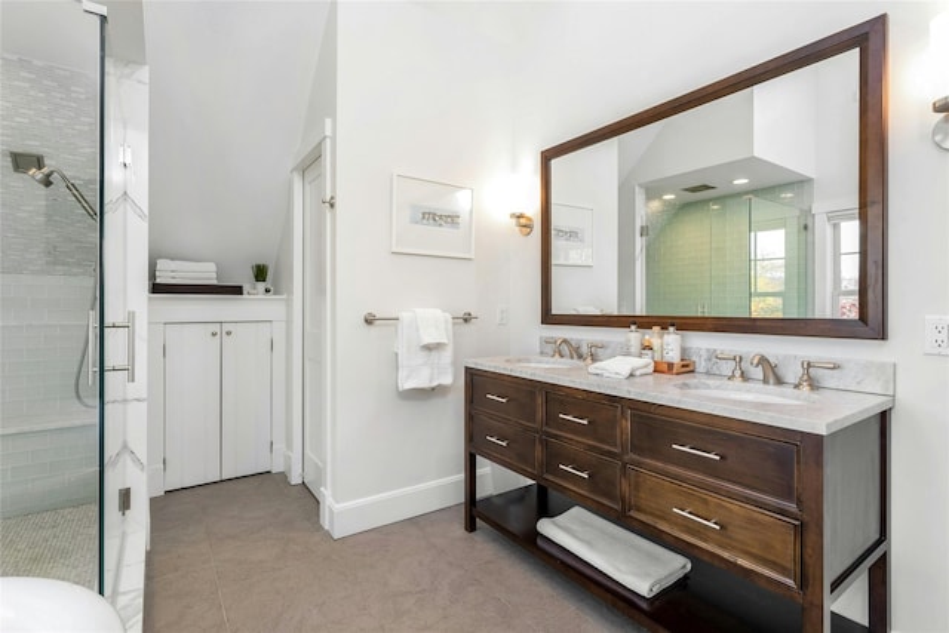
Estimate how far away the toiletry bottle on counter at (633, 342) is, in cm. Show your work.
Endpoints: (635, 322), (632, 356)
True size ≈ 15.2 cm
Size in pixels = √((635 − 632)² + (356 − 322)²) = 34 px
Focal length ≈ 470 px
Depth = focal length × true size ÷ size in pixels = 470 × 15.2 ÷ 34 = 210.1 cm
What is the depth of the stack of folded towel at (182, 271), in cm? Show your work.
Endpoints: (154, 271), (217, 271)
True size ≈ 39.1 cm
Size in pixels = 217 − 154 = 63 px
Depth = focal length × true size ÷ size in pixels = 470 × 39.1 ÷ 63 = 291.7 cm
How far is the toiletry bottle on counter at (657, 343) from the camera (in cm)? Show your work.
Endpoints: (657, 325), (657, 360)
True size ≈ 14.9 cm
Size in pixels = 360 − 325 = 35 px
Depth = focal length × true size ÷ size in pixels = 470 × 14.9 ÷ 35 = 200.1 cm
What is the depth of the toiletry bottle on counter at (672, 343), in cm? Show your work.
Endpoints: (672, 324), (672, 363)
True size ≈ 16.1 cm
Size in pixels = 363 − 324 = 39 px
Depth = focal length × true size ÷ size in pixels = 470 × 16.1 ÷ 39 = 194.0 cm
